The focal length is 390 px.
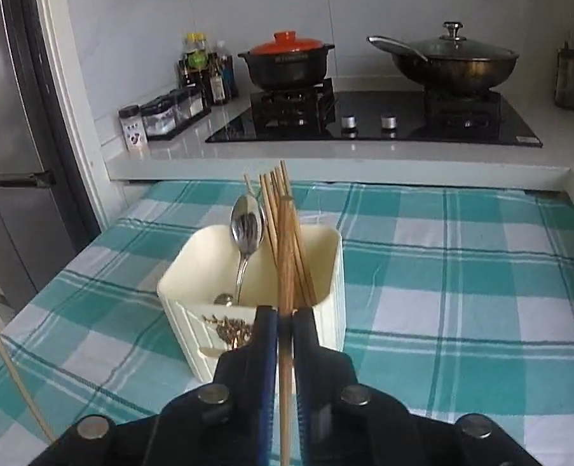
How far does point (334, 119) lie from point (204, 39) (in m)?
0.596

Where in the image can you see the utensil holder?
(321, 280)

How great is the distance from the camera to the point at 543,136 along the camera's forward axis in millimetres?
698

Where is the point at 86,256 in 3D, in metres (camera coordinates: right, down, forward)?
(-0.362, 0.045, 0.639)

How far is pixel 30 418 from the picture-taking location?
34.8cm

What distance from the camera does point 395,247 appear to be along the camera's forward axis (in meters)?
0.554

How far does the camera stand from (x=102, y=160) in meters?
0.875

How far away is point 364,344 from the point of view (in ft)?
1.363

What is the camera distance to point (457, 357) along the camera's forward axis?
375 mm

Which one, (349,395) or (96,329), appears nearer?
(349,395)

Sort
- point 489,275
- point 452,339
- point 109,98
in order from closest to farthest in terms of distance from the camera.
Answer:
point 452,339, point 489,275, point 109,98

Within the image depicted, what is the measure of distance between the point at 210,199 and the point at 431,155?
431 millimetres

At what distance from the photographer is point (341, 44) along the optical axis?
1.112 metres

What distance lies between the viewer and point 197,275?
0.405m

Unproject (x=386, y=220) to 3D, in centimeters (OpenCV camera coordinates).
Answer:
(16.1, -1.9, 61.7)

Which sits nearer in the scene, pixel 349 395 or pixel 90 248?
pixel 349 395

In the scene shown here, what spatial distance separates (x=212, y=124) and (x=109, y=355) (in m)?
0.733

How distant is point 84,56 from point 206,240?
0.671 metres
